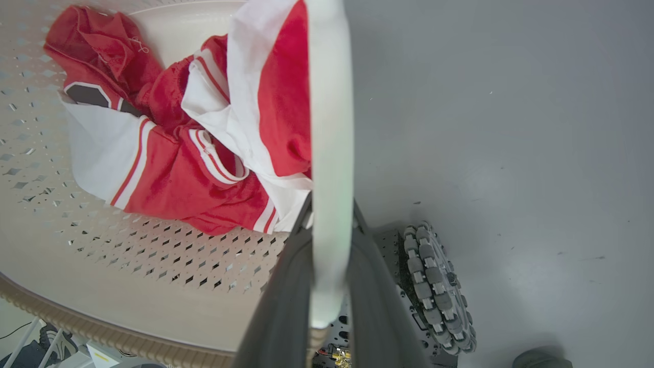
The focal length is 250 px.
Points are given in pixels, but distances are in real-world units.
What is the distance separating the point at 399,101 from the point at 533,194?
0.147 m

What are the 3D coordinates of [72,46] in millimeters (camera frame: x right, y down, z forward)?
(-224, -119, 212)

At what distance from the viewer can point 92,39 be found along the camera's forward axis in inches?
8.31

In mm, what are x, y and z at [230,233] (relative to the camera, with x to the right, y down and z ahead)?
(-87, 49, 232)

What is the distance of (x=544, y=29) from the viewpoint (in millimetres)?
178

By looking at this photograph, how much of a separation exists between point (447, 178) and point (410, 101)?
3.11 inches

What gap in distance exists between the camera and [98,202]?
232 millimetres

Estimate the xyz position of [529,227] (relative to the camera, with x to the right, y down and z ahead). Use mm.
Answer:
(194, 44, 233)

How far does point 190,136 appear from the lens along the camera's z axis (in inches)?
7.65

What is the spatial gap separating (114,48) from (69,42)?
0.038 meters

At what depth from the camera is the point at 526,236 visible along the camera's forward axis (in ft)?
0.780

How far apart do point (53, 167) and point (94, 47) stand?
0.115 meters

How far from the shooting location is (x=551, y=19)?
17.5 centimetres

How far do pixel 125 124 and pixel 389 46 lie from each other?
22.9cm

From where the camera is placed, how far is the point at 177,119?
21.5cm

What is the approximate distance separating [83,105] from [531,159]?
0.394m

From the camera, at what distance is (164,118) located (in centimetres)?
21.6

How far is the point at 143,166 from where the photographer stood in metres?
0.212
